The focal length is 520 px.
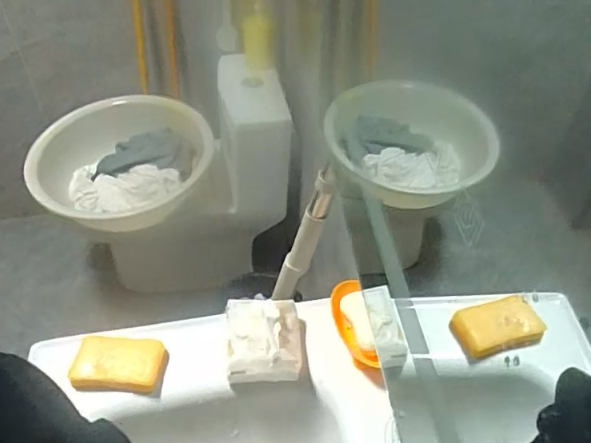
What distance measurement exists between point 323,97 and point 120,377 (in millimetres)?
1138

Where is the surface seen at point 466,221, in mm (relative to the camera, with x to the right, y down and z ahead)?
(575, -1, 1739)

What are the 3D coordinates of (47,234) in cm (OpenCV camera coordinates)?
(-87.2, 4.6, 181.3)

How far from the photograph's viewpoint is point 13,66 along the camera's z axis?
155.1 centimetres

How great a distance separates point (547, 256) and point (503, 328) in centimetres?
134.4

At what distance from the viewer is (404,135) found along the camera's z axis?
1.45 metres

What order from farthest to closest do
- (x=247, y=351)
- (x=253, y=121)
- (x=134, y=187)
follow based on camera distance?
(x=253, y=121), (x=134, y=187), (x=247, y=351)

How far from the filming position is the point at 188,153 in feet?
4.91

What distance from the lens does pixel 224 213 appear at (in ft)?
4.88

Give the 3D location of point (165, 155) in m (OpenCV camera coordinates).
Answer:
(-0.368, -0.187, 1.468)

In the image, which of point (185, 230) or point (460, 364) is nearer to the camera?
point (460, 364)

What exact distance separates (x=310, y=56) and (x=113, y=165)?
626 millimetres

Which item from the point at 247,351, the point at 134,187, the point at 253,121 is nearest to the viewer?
the point at 247,351

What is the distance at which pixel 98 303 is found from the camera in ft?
5.51

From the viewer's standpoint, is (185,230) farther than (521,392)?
Yes

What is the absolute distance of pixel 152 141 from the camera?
1.48m

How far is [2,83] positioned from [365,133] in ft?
3.62

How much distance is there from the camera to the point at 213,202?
4.851 ft

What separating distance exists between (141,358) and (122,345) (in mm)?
32

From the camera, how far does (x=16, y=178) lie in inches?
69.97

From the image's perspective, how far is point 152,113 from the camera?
1490 mm

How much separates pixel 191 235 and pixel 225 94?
0.43 metres
